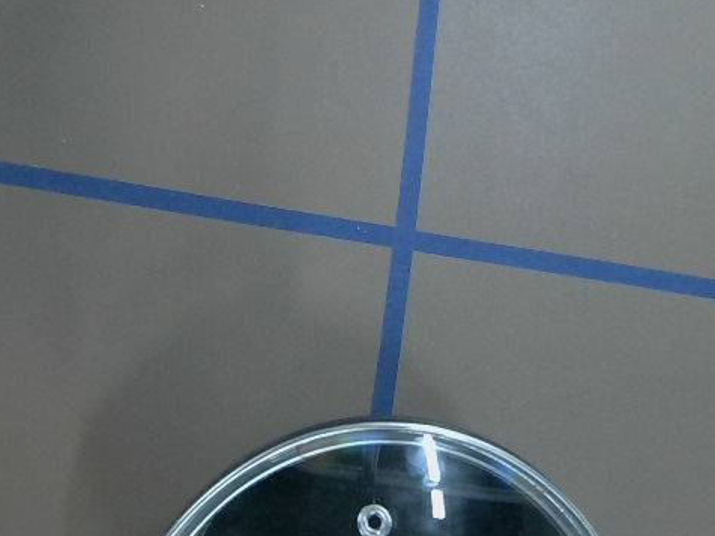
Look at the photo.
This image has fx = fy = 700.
**If you stretched a string from pixel <50, 140> straight to pixel <639, 228>, how long would it be in centimetres?**
About 28.4 centimetres, straight-line.

**distance pixel <146, 523> and pixel <147, 47>
Answer in centimetres.**
approx 21.8 centimetres

**Need depth of pixel <146, 523> from the camera. Answer in centimetres.**
Depth: 29.8 centimetres.

**Pixel <687, 60> is how far from pixel <433, 48> in centimetres?**
Close to 13.4 centimetres.

**Camera distance of pixel <687, 60> in centimetres?**
36.8 centimetres.

**Depth reading at pixel <433, 48> in centimetres?**
Roughly 35.1 centimetres.

**Depth reading at pixel <50, 140> in centimetres?**
Roughly 32.1 centimetres.

